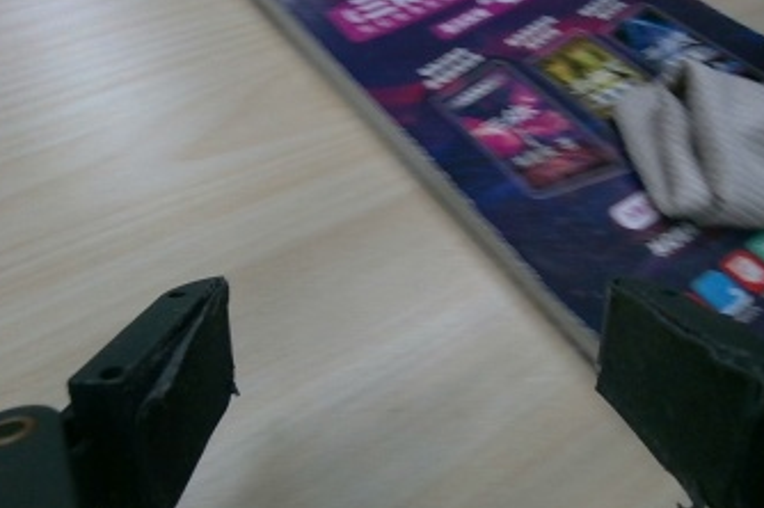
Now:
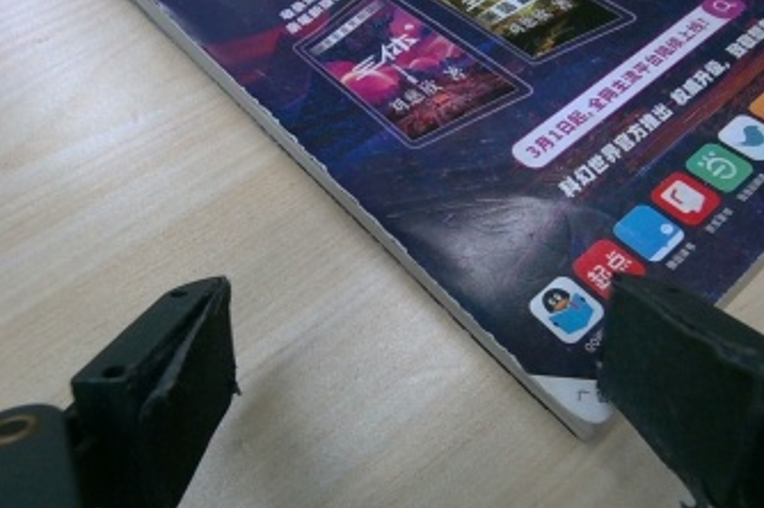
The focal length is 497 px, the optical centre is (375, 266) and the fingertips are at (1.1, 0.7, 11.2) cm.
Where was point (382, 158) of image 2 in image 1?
[510, 202]
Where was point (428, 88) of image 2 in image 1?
[545, 151]
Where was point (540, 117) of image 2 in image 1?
[635, 190]
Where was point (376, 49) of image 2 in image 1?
[501, 113]
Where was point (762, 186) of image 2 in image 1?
out of view
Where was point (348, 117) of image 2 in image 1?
[481, 165]
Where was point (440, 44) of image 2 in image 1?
[554, 117]
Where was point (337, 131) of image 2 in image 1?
[475, 175]
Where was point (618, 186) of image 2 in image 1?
[693, 253]
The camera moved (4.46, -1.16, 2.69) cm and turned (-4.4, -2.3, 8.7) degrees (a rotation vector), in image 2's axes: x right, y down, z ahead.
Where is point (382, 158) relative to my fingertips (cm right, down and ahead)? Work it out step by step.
Same point in image 1: (510, 202)
Lens distortion: small
With the camera's turn undone = (510, 202) rotated by (4.4, 2.3, -8.7) degrees = (519, 140)
Disparity in x = 519 - 382 = 137 px
Pixels from centre = 519 - 375 = 144 px
Depth = (focal length * move right - pixels from centre * move ahead) / disparity = (497 * 4.46 - 144 * 2.69) / 137 = (2216.62 - 387.36) / 137 = 1829.26 / 137 = 13.4 cm
Right of the camera = (x - centre x) * depth / focal length = (382 - 375) * 13.4 / 497 = 0.2 cm
Down from the camera = (y - centre y) * depth / focal length = (158 - 266) * 13.4 / 497 = -2.9 cm
From the fingertips = (right, down, depth) - fingertips = (0.2, -2.9, 13.4) - (1.1, 0.7, 11.2) = (-0.9, -3.6, 2.2) cm
Between the fingers? no
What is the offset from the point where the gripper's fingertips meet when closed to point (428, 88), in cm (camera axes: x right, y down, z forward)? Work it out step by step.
Same point in image 1: (545, 151)
Lens distortion: small
With the camera's turn undone = (545, 151) rotated by (4.4, 2.3, -8.7) degrees = (549, 81)
Disparity in x = 549 - 428 = 121 px
Pixels from centre = 549 - 375 = 174 px
Depth = (focal length * move right - pixels from centre * move ahead) / disparity = (497 * 4.46 - 174 * 2.69) / 121 = (2216.62 - 468.06) / 121 = 1748.56 / 121 = 14.5 cm
Right of the camera = (x - centre x) * depth / focal length = (428 - 375) * 14.5 / 497 = 1.5 cm
Down from the camera = (y - centre y) * depth / focal length = (88 - 266) * 14.5 / 497 = -5.2 cm
From the fingertips = (right, down, depth) - fingertips = (1.5, -5.2, 14.5) - (1.1, 0.7, 11.2) = (0.4, -5.9, 3.3) cm
Between the fingers? no
